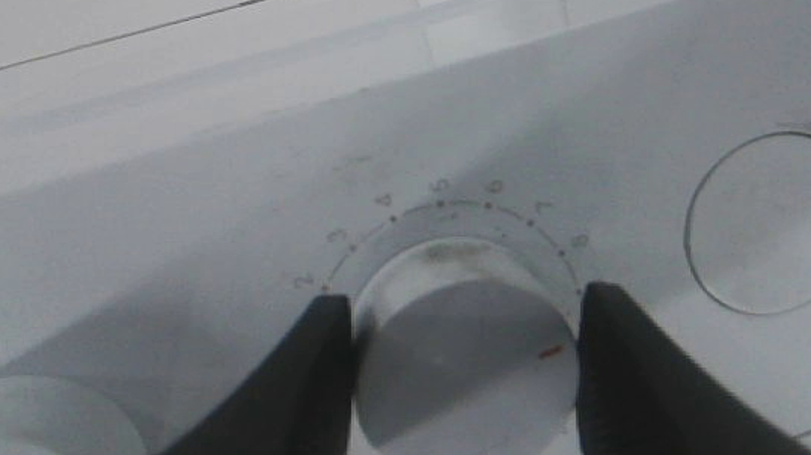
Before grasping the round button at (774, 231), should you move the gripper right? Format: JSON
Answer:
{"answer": true}
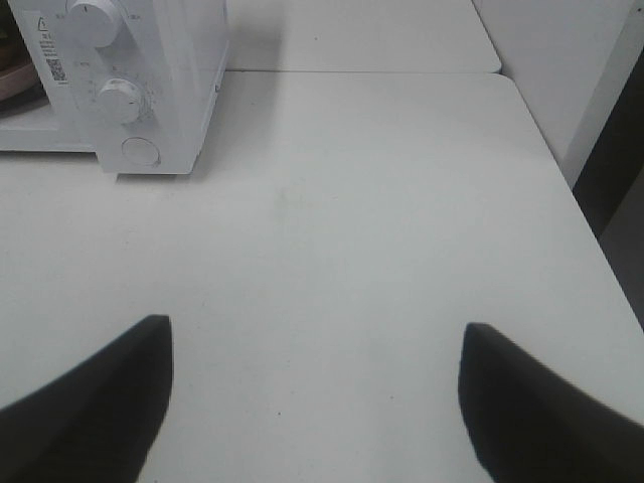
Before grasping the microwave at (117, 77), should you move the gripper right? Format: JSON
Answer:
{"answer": false}
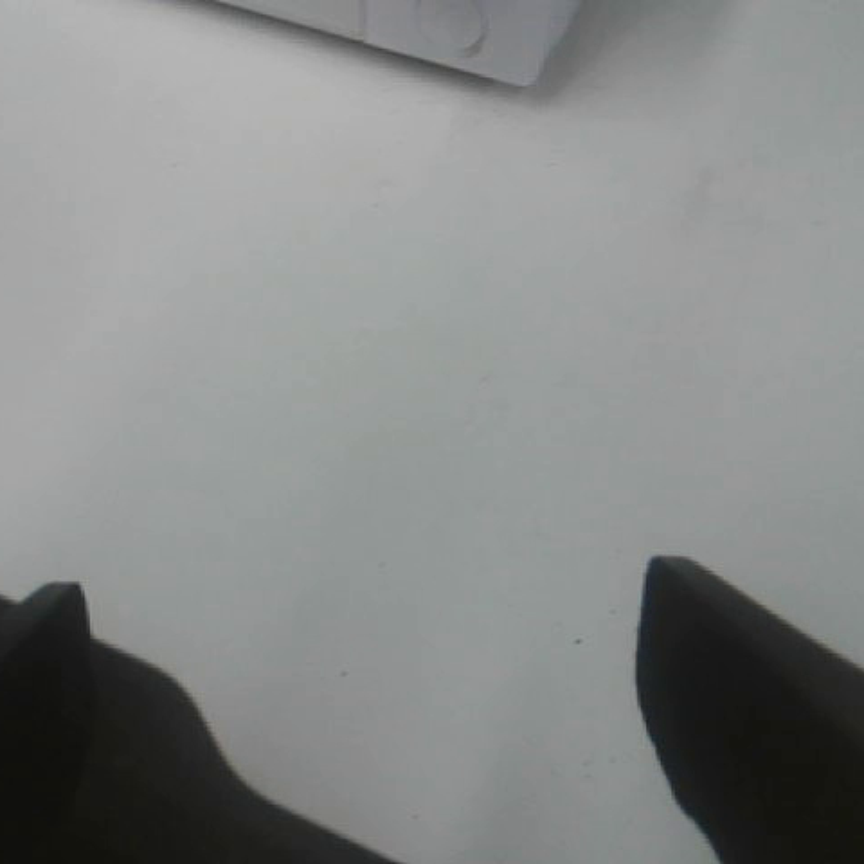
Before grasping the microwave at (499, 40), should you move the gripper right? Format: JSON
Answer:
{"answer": true}
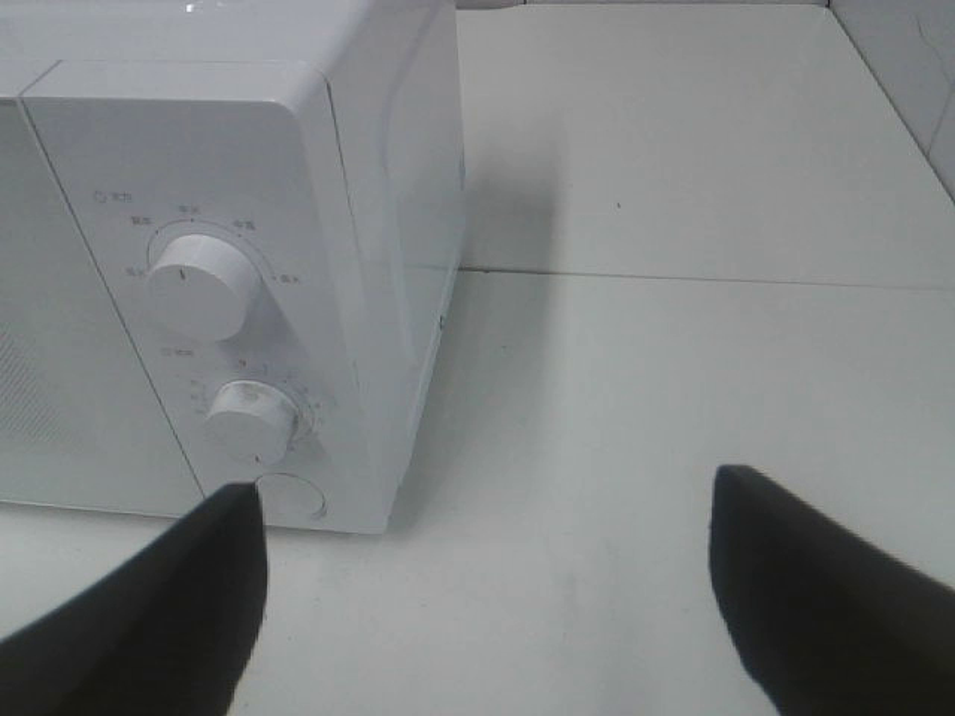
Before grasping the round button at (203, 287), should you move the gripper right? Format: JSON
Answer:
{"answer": false}
